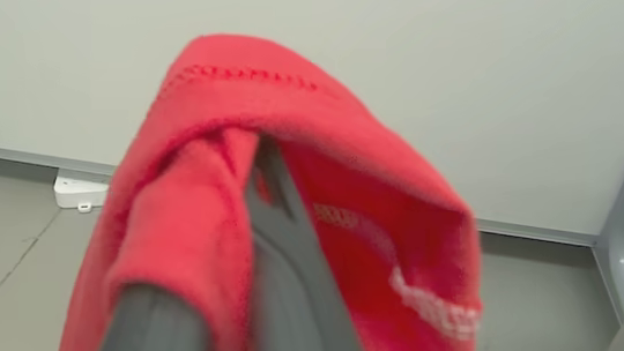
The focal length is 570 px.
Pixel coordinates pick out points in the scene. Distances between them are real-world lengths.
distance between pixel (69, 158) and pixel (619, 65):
688 millimetres
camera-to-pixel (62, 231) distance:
791 millimetres
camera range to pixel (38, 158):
796 millimetres
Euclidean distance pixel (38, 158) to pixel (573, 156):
703 millimetres
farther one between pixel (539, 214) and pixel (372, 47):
pixel (539, 214)
